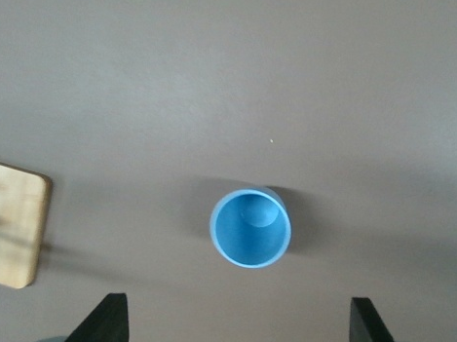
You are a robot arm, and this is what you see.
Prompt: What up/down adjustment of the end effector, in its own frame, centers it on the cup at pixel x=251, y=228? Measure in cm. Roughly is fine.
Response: down: 3

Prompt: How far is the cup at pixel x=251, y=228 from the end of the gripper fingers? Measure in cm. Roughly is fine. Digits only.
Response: 31

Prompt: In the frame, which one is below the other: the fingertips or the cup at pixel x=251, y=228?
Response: the fingertips

